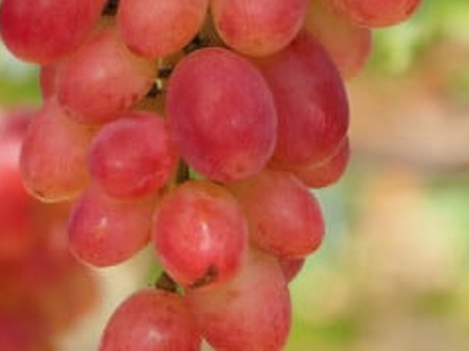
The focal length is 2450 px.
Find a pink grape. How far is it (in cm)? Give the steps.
Pixel: (306, 103)
Endpoints: (300, 34), (310, 164)
Size in the image = sqrt((310 - 300)^2 + (164 - 34)^2) = 130 px
Real size ≈ 2.3 cm
Depth = focal length * real size / size in the image = 2450 * 2.3 / 130 = 43.3 cm
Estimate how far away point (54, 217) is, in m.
0.640
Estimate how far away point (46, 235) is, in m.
0.637
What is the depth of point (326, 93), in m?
0.441
